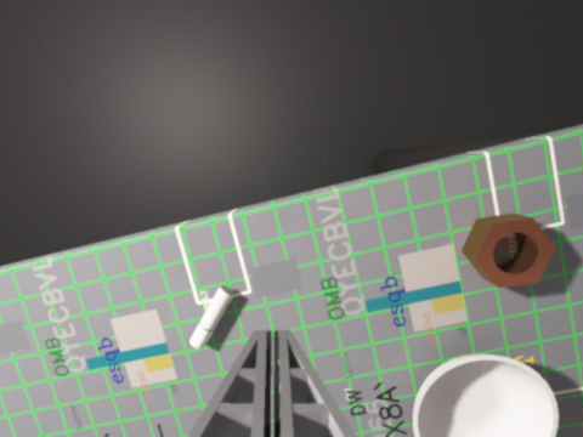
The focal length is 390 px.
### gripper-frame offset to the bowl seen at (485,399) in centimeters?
right by 14.0 centimeters, down by 11.9 centimeters, forward by 11.2 centimeters

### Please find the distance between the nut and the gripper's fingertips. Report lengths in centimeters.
19.5 centimeters

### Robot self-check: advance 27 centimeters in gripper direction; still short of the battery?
no

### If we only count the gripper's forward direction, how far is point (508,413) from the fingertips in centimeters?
10.7 centimeters

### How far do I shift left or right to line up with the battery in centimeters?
left by 4.0 centimeters

